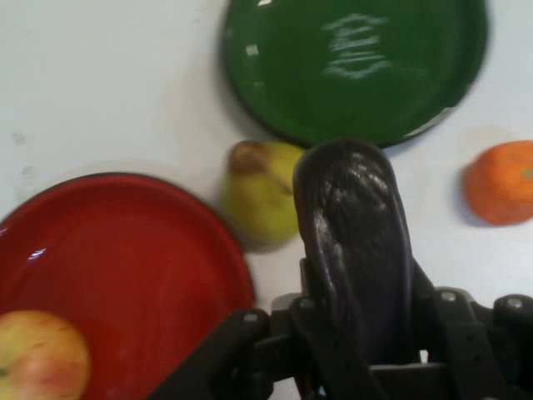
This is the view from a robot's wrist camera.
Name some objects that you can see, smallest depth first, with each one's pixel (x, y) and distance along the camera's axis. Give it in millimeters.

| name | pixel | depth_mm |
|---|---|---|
| red yellow apple | [43, 356] | 328 |
| yellow green pear | [258, 188] | 338 |
| red plate | [144, 269] | 410 |
| green plate | [381, 72] | 428 |

